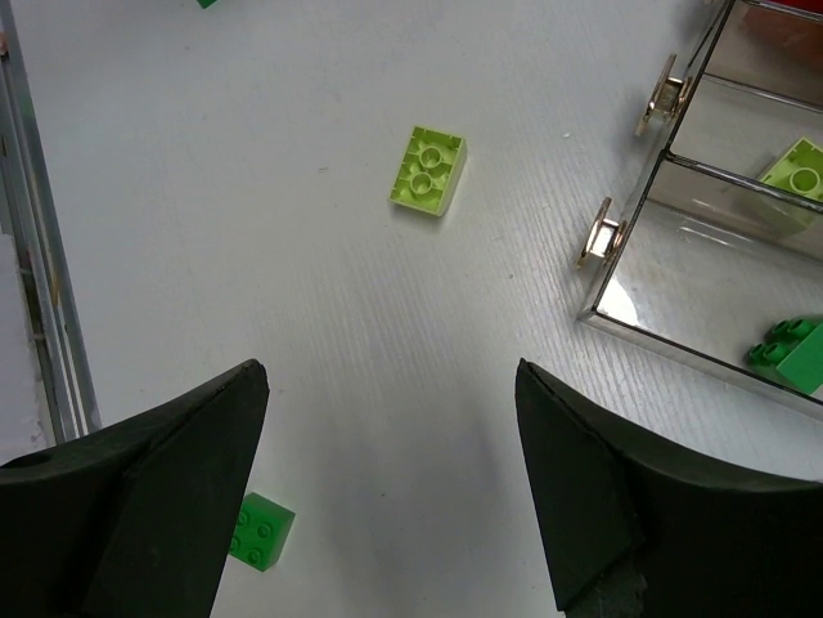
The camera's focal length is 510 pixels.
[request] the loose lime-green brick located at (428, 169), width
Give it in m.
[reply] Just about 0.035 metres.
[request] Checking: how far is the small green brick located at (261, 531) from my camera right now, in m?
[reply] About 0.297 metres.
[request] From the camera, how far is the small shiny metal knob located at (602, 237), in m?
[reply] The camera is 0.254 metres from the small shiny metal knob located at (602, 237).
